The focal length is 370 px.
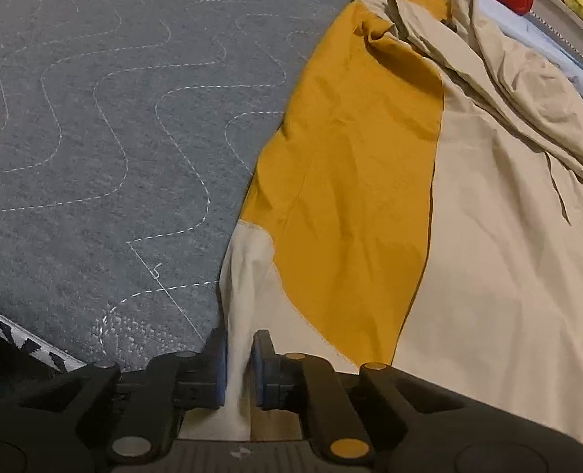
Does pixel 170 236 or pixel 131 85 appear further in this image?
pixel 131 85

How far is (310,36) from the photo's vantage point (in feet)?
1.169

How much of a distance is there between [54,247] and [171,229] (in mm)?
67

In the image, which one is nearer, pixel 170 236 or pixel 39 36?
pixel 170 236

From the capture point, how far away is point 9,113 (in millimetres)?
202

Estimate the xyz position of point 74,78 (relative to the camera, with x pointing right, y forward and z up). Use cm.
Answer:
(-16.6, 23.8, 12.7)

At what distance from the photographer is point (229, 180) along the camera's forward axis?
0.233 m

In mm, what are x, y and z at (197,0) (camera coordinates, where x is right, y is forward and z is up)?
(-94, 339, 261)

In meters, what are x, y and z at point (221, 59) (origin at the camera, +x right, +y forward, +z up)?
(-0.057, 0.294, 0.155)

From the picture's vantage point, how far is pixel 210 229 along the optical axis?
0.690ft

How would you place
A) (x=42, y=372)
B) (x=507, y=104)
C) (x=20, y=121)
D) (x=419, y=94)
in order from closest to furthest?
(x=42, y=372)
(x=20, y=121)
(x=419, y=94)
(x=507, y=104)

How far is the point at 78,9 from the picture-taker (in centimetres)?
28.6

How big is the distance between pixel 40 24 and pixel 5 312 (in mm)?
296

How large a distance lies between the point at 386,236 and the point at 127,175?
0.162 meters

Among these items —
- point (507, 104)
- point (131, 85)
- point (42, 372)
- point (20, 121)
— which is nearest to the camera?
point (42, 372)

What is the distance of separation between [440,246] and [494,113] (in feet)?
0.804

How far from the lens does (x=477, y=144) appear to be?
0.292 meters

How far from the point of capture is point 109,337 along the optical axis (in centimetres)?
15.6

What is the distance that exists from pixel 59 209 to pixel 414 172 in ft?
0.783

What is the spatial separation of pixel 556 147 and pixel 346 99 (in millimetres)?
316

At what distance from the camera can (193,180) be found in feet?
0.737

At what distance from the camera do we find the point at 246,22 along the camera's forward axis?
0.337 m
